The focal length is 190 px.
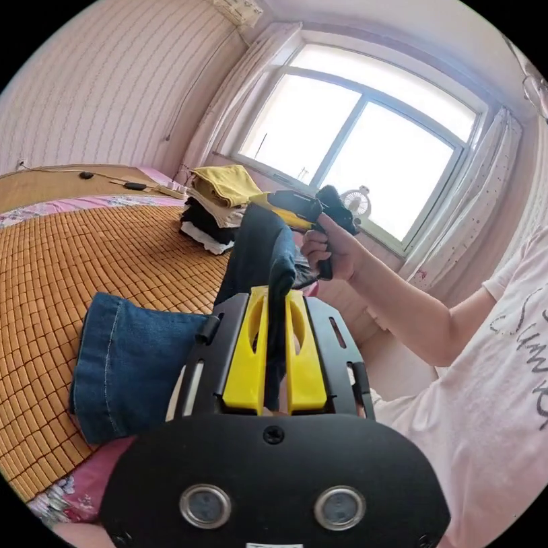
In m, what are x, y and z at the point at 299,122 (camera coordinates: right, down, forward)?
(0.254, -1.630, 1.661)

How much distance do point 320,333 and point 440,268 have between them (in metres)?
1.77

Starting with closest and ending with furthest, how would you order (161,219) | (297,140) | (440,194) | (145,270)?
(145,270)
(161,219)
(440,194)
(297,140)

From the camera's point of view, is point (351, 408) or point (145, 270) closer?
point (351, 408)

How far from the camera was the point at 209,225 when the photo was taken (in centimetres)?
79.0

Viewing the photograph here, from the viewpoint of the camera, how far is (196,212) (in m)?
0.78

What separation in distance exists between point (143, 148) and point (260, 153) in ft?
4.24

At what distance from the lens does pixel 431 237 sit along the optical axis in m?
1.25

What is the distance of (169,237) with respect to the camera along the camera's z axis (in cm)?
75.7

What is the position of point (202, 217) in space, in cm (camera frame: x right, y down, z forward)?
(-31.0, -24.6, 78.3)

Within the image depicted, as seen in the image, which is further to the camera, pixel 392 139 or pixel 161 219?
pixel 392 139

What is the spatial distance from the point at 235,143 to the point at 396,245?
2.13 metres

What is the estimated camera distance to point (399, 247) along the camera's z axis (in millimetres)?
1558

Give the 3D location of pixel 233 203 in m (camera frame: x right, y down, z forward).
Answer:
(-0.149, -0.256, 0.661)

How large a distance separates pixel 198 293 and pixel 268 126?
214.9 cm

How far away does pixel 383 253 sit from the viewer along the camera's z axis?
5.101 ft

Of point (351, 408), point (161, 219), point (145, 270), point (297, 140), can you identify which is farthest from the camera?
point (297, 140)

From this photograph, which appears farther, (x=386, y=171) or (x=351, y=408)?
(x=386, y=171)

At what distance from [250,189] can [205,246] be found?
34.0 cm

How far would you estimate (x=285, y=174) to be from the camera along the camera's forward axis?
1.88m

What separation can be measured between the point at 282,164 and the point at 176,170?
132.0cm

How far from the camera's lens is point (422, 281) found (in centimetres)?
131.1

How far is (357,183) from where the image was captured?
161.4 cm
